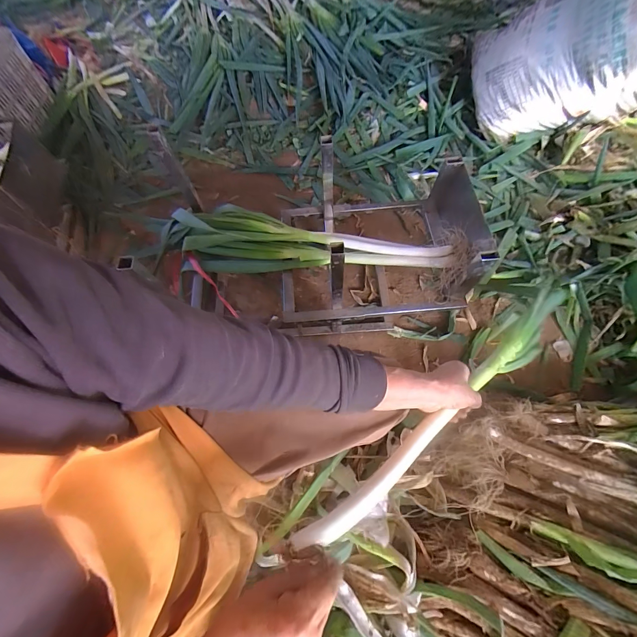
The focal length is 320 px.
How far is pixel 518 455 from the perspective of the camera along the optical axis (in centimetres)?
69.3

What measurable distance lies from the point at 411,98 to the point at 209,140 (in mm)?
829

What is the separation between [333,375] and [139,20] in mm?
2294

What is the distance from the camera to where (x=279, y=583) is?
295 millimetres

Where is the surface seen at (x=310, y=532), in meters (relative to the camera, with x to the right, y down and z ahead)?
(-0.008, 0.225, 0.335)

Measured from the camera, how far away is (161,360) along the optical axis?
0.224 m

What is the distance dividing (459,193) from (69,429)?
905mm

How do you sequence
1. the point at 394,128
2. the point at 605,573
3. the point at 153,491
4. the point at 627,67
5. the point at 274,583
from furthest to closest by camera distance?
the point at 394,128, the point at 627,67, the point at 605,573, the point at 274,583, the point at 153,491

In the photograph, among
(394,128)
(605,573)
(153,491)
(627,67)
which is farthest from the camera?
(394,128)

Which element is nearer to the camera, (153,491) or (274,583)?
(153,491)

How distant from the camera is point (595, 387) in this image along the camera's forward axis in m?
0.880

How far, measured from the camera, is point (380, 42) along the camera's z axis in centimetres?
146.3

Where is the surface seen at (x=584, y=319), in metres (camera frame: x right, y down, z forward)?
(0.796, 0.004, 0.953)

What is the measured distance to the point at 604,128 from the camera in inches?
41.88

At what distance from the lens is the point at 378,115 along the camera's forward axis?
124.7cm

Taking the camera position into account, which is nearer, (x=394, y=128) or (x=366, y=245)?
(x=366, y=245)

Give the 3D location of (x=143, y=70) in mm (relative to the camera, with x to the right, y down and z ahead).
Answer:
(-794, -1123, 1445)

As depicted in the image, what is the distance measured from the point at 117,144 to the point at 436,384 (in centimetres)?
150.6

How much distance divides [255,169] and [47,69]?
1.034 metres

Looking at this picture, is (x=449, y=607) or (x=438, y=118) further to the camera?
(x=438, y=118)

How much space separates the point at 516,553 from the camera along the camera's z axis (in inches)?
24.15

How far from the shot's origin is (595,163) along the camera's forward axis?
1.056 meters

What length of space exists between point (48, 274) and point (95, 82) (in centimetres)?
177.0
